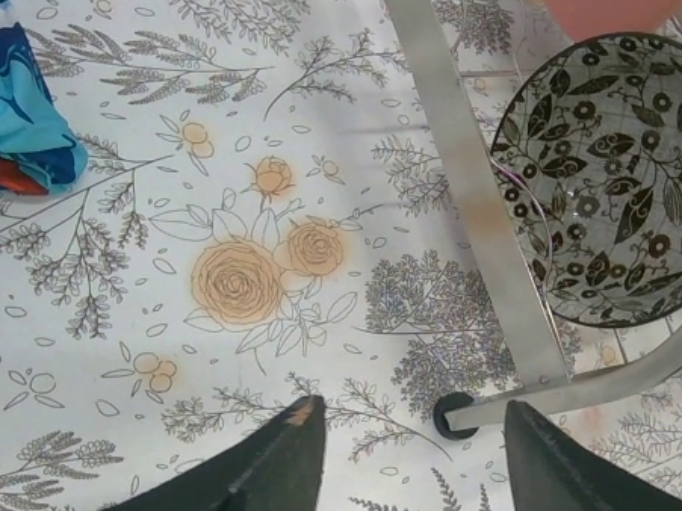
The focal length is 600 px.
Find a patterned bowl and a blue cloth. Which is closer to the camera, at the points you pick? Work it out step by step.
Patterned bowl: at (623, 135), depth ≈ 27.4 cm
Blue cloth: at (2, 117), depth ≈ 19.7 cm
Compare the depths: 19.7 < 27.4
Closer to the camera: blue cloth
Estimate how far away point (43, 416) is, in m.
0.220
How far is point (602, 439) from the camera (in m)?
0.335
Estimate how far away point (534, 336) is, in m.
0.239
